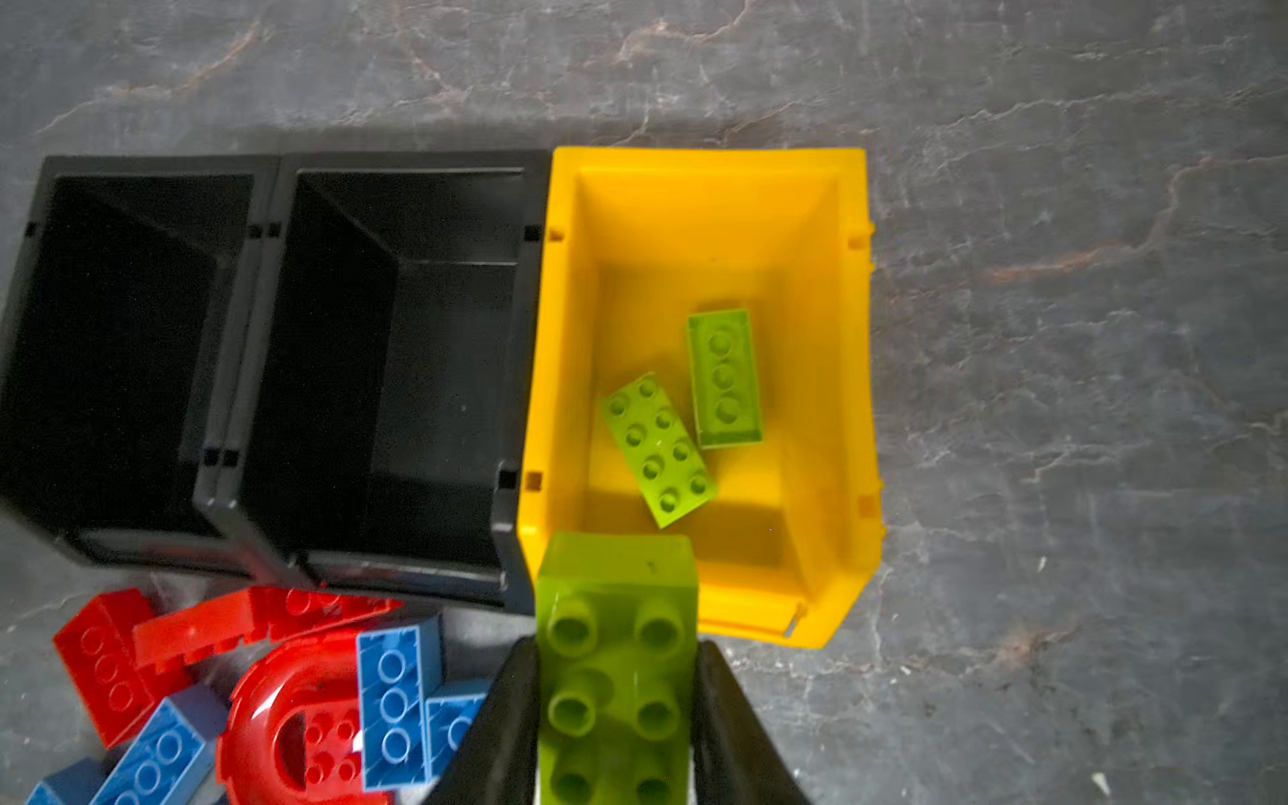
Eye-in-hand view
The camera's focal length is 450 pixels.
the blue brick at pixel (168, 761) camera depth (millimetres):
219
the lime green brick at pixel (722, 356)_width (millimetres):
32
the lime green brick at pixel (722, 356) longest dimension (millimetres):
63
